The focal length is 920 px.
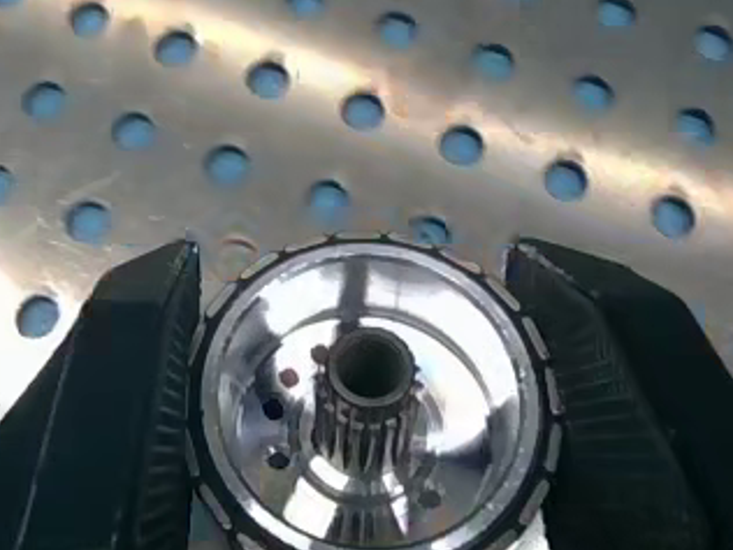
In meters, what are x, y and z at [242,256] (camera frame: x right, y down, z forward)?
(-0.018, -0.003, 0.131)

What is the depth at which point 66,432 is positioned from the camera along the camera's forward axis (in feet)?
0.217

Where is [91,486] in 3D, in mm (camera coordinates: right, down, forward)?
(-19, 14, 62)

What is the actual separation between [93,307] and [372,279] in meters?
0.027

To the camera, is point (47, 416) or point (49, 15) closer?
point (47, 416)

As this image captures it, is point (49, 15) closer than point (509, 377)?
No

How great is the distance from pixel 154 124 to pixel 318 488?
0.072 meters

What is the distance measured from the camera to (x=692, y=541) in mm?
66

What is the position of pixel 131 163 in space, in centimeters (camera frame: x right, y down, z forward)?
(-3.5, -1.7, 13.3)

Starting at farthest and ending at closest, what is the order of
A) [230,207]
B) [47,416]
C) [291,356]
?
[230,207] → [291,356] → [47,416]

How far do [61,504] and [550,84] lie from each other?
10.7 cm

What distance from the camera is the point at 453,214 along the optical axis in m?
0.137

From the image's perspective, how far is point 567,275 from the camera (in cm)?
9.1

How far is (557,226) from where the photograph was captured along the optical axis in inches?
5.41

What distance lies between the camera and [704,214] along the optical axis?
0.140m

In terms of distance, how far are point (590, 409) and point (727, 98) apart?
0.274 ft

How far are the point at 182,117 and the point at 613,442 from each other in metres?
0.084

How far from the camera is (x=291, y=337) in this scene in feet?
0.296

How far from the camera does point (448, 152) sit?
140 millimetres

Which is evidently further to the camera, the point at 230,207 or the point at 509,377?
the point at 230,207

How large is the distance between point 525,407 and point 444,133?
63 mm

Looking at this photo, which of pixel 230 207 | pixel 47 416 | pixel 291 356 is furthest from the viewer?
pixel 230 207

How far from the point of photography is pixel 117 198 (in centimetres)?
13.2
